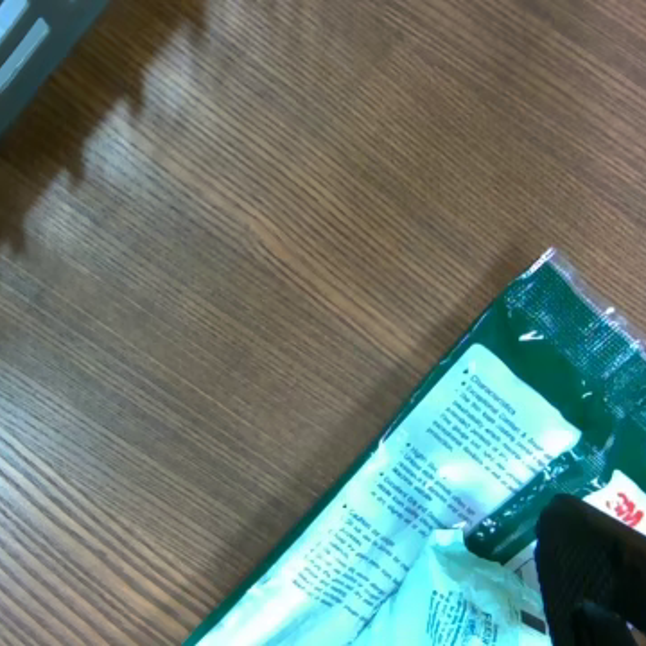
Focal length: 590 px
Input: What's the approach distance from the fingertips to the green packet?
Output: Around 114 millimetres.
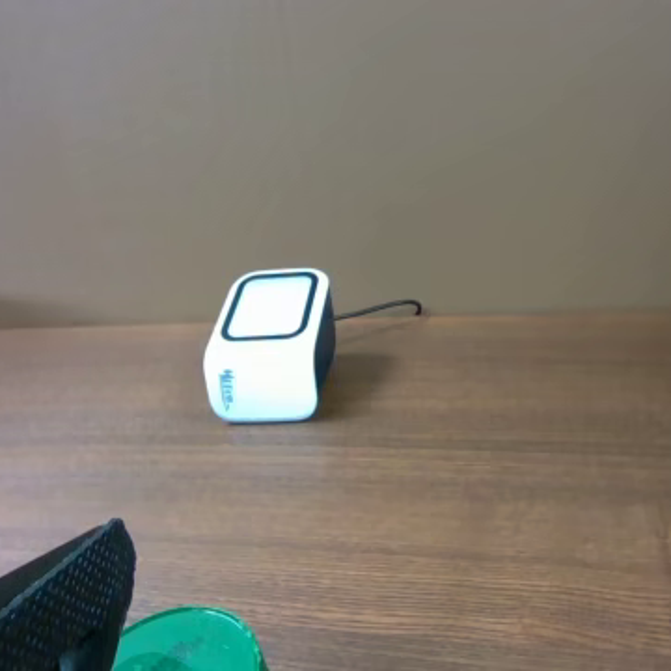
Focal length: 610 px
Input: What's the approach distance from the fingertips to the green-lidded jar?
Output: Around 73 millimetres.
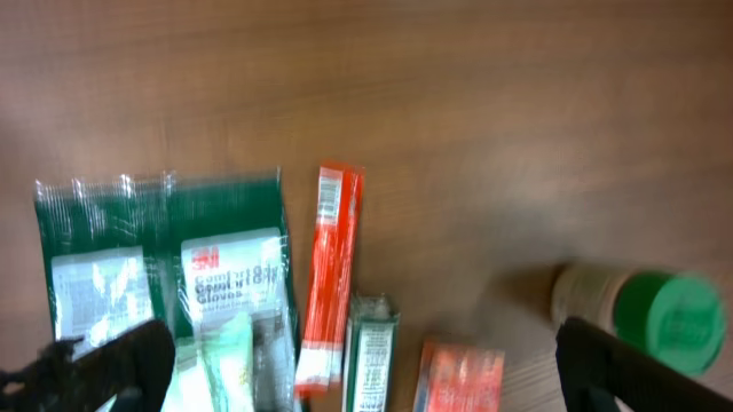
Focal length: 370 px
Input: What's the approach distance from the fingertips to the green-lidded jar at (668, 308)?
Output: Around 109 millimetres.
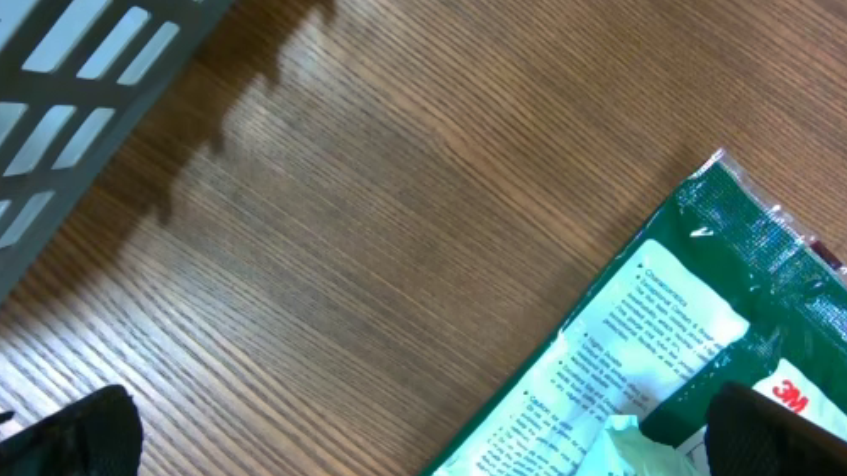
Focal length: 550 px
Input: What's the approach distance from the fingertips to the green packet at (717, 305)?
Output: Around 113 millimetres.
